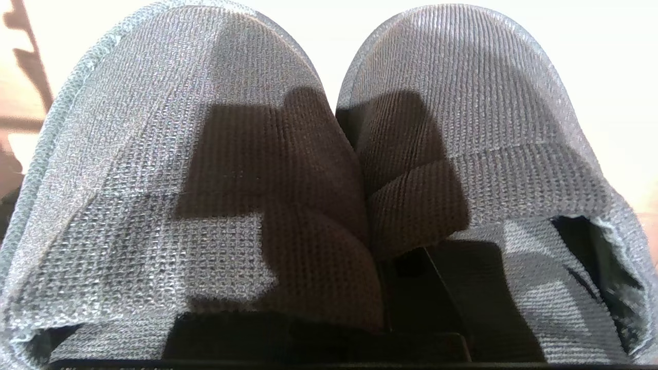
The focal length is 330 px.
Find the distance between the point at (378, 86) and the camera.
The point at (378, 86) sits about 11.8 centimeters away.
